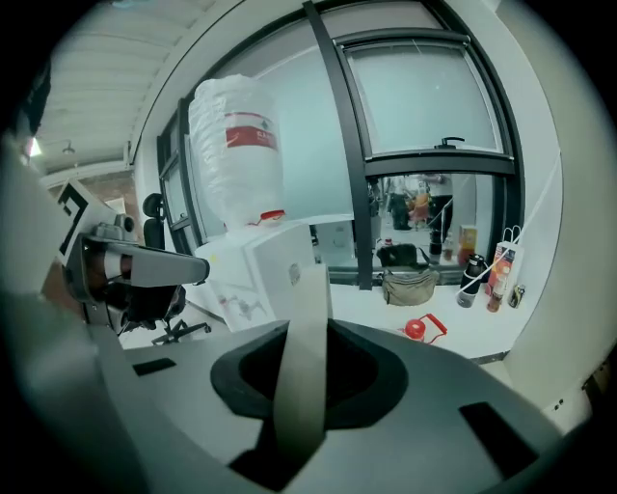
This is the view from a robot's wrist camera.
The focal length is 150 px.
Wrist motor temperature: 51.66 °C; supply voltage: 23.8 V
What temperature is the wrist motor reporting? The wrist motor is reporting 51.66 °C.
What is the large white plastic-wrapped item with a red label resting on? A white box.
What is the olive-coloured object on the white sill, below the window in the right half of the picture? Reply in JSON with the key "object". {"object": "bag"}
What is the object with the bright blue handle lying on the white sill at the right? Its handle is red, not blue; it's a red object with a looped handle.
So how far away from us is the point @ (x=306, y=337) in this picture? 3.1 inches.
What distance separates pixel (x=193, y=300) from the camera? 45.3 inches.
